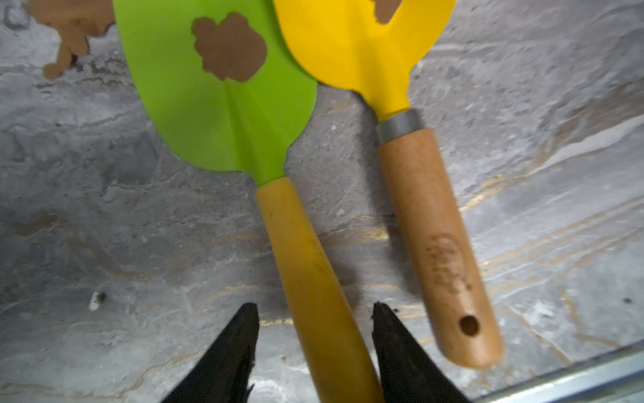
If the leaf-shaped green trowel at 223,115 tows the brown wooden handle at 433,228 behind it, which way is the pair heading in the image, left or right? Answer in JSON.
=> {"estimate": "left"}
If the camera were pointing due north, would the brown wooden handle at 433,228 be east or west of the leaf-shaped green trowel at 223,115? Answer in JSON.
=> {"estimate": "east"}
